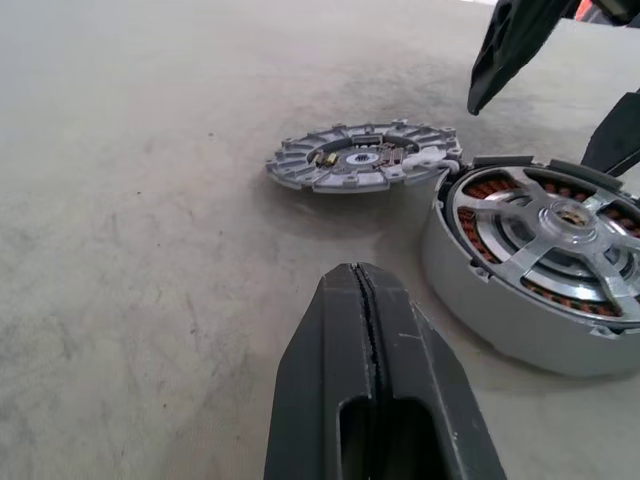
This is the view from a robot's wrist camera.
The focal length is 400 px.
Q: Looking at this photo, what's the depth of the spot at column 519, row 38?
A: It's 15.6 cm away.
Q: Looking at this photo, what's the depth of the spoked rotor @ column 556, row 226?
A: It's 12.4 cm away.
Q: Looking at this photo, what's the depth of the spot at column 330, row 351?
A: It's 6.2 cm away.
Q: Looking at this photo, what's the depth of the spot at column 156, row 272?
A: It's 12.7 cm away.
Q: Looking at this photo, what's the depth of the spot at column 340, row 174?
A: It's 15.2 cm away.
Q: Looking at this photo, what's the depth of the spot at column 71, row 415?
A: It's 9.3 cm away.
